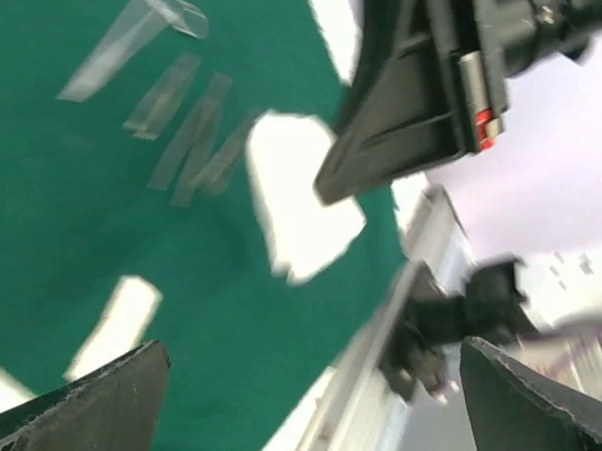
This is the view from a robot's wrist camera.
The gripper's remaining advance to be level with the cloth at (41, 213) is 12 centimeters.
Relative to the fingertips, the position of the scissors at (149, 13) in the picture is higher.
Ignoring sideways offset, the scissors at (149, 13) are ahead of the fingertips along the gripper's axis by 31 centimeters.
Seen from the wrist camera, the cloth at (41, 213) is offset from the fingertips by 16 centimeters left.
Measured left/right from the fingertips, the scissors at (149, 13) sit 13 centimeters left.
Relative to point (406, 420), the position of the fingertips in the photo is higher.
